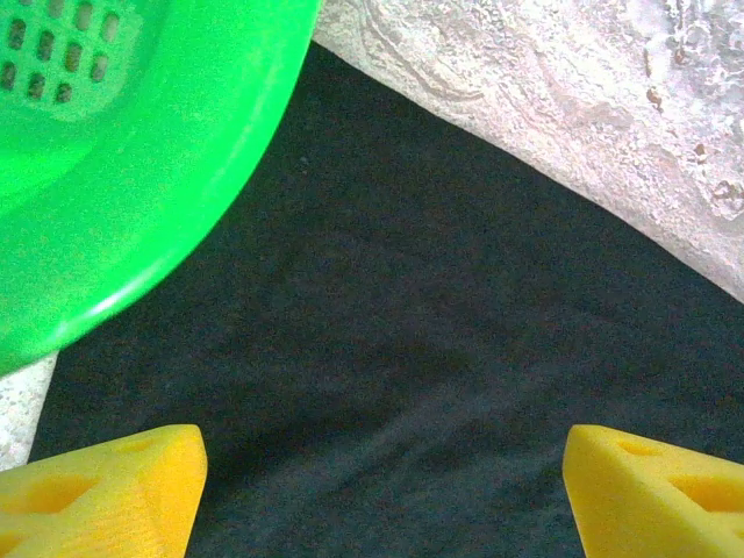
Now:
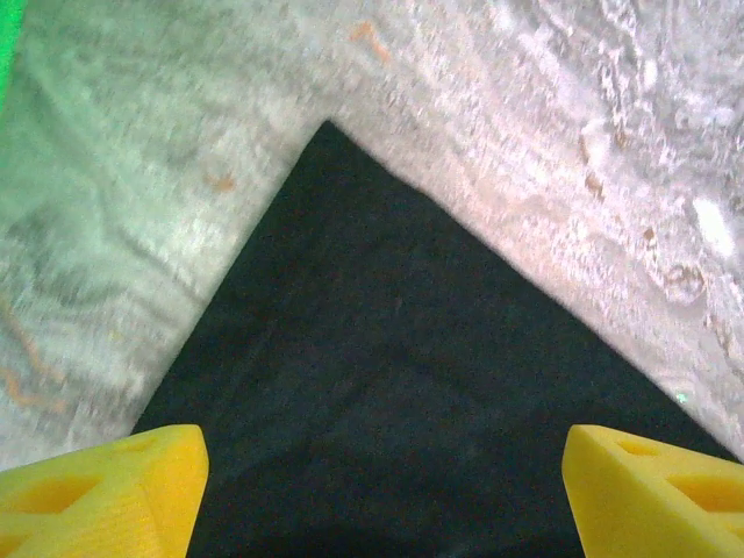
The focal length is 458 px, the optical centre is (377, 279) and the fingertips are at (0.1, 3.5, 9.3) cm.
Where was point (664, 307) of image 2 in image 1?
[709, 221]
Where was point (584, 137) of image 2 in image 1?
[648, 51]
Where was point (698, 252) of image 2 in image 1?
[742, 171]
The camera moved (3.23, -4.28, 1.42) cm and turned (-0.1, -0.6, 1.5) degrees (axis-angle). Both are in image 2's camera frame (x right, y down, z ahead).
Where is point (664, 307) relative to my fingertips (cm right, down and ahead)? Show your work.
In image 1: (709, 221)
Lens distortion: small
With the camera's turn undone = (709, 221) rotated by (0.1, 0.6, -1.5) degrees = (715, 211)
Parallax in y = 211 − 307 = -96 px
Pixels from centre = 211 − 279 = -68 px
Depth = (focal length × move down − pixels from centre × move ahead) / parallax = (458 × (-4.28) − (-68) × 1.42) / (-96) = (-1960.24 − (-96.56)) / (-96) = -1863.68 / (-96) = 19.4 cm
Right of the camera = (x − centre x) × depth / focal length = (664 − 377) × 19.4 / 458 = 12.2 cm
Down from the camera = (y − centre y) × depth / focal length = (307 − 279) × 19.4 / 458 = 1.2 cm
From the fingertips = (right, down, depth) − fingertips = (12.2, 1.2, 19.4) − (0.1, 3.5, 9.3) = (12.1, -2.3, 10.1) cm
Between the fingers? no
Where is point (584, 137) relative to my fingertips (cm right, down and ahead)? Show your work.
In image 1: (648, 51)
Lens distortion: small
With the camera's turn undone = (648, 51) rotated by (0.1, 0.6, -1.5) degrees = (649, 41)
Parallax in y = 41 − 137 = -96 px
Pixels from centre = 41 − 279 = -238 px
Depth = (focal length × move down − pixels from centre × move ahead) / parallax = (458 × (-4.28) − (-238) × 1.42) / (-96) = (-1960.24 − (-337.96)) / (-96) = -1622.28 / (-96) = 16.9 cm
Right of the camera = (x − centre x) × depth / focal length = (584 − 377) × 16.9 / 458 = 7.6 cm
Down from the camera = (y − centre y) × depth / focal length = (137 − 279) × 16.9 / 458 = -5.2 cm
From the fingertips = (right, down, depth) − fingertips = (7.6, -5.2, 16.9) − (0.1, 3.5, 9.3) = (7.5, -8.7, 7.6) cm
Between the fingers? no
